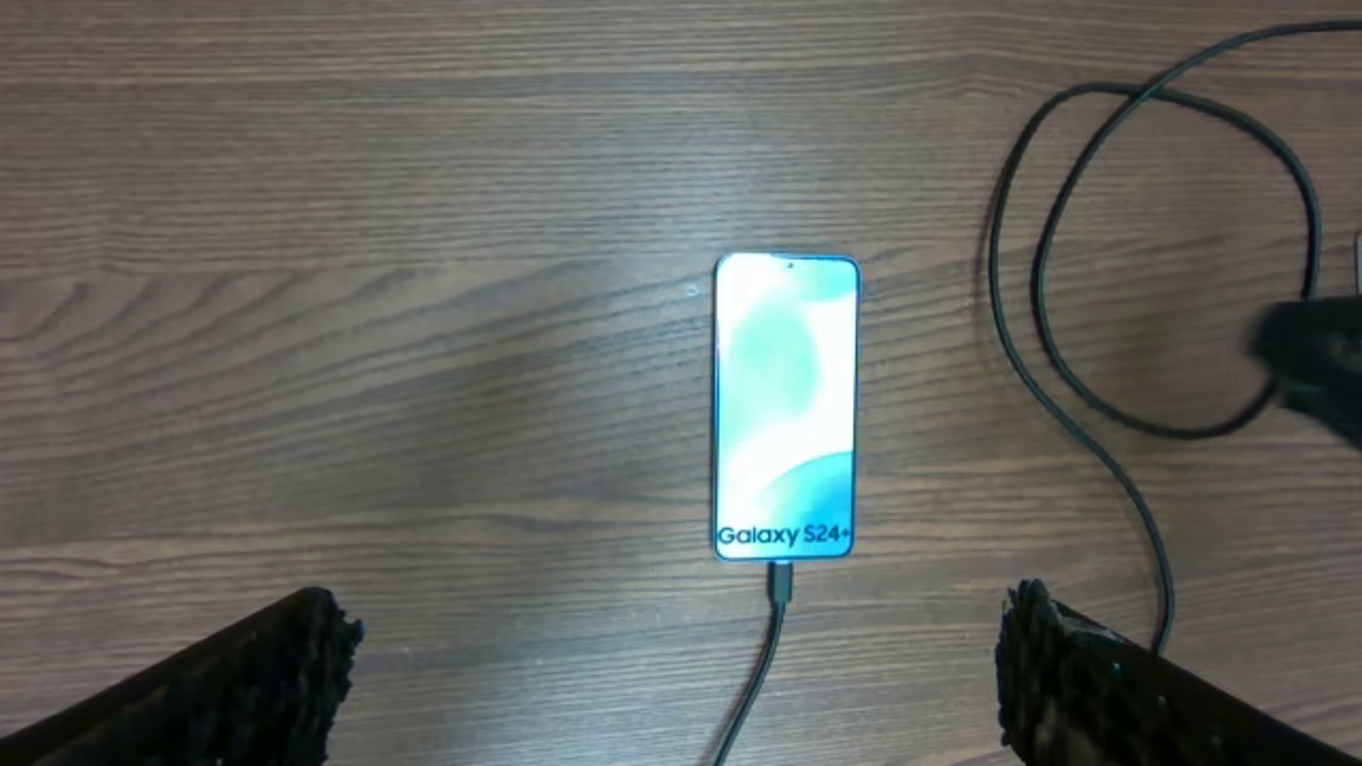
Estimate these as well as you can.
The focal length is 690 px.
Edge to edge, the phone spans 75mm.
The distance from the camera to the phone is 355mm.
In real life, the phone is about 157mm long.
